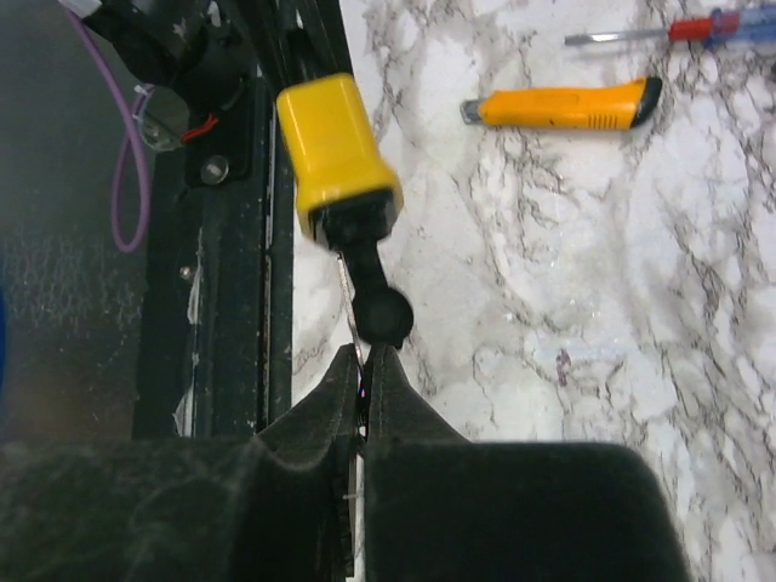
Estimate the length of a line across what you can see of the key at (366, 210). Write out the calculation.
Real span ≈ 2.8 cm
Opposite edges: (301, 227), (403, 202)
Apparent span = sqrt((403 - 301)^2 + (227 - 202)^2) = 105 px
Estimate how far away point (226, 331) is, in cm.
41.4
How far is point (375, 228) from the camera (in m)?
0.128
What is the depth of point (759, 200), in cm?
31.3
